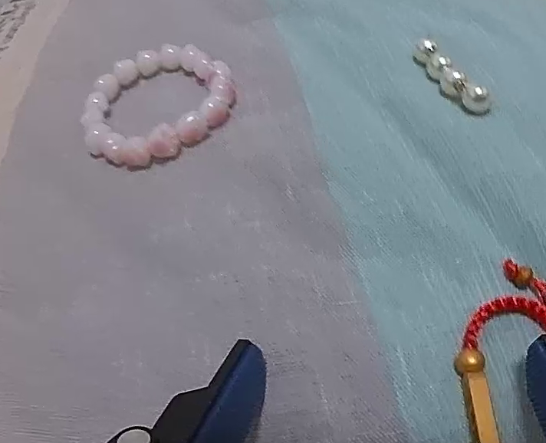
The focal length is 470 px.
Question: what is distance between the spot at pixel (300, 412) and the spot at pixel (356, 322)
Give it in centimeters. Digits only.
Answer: 3.0

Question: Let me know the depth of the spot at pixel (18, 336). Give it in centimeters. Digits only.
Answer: 14.6

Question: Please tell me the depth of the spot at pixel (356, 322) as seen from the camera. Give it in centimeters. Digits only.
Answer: 12.7

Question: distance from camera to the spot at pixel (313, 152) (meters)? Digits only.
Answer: 0.164

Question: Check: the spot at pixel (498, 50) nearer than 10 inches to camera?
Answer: Yes.

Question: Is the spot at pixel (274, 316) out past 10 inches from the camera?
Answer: No.

